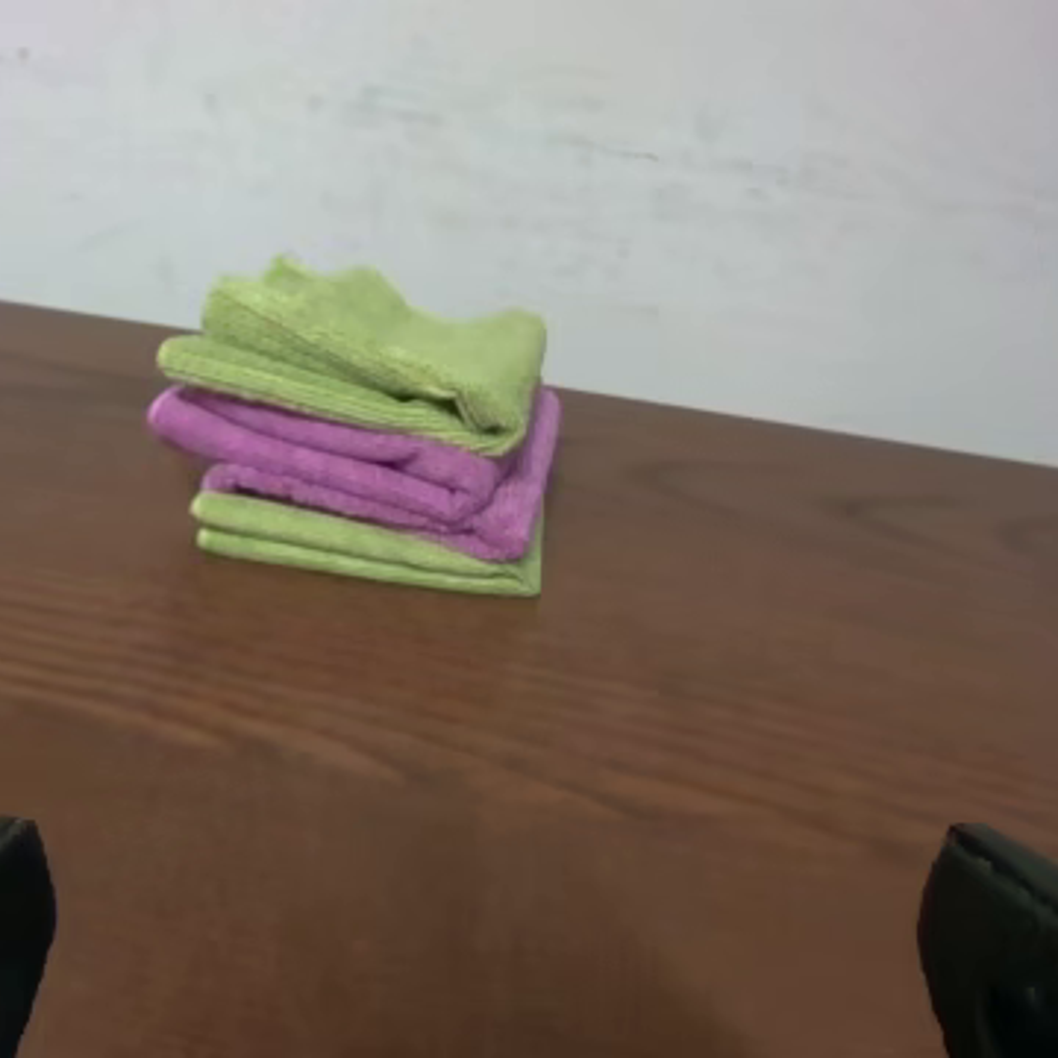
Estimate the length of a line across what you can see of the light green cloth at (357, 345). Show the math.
Physical size ~ 14.0 cm
Edge pixels: (207, 308), (532, 390)
Size in the image = sqrt((532 - 207)**2 + (390 - 308)**2) = 335 px
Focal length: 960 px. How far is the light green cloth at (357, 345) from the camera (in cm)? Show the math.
Depth = focal length * physical size / size in the image = 960 * 14.0 / 335 = 40.1 cm
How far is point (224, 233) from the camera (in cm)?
64.8
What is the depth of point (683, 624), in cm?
42.1
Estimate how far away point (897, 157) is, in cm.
57.0
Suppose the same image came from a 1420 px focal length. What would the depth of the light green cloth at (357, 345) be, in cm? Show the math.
Depth = focal length * physical size / size in the image = 1420 * 14.0 / 335 = 59.3 cm
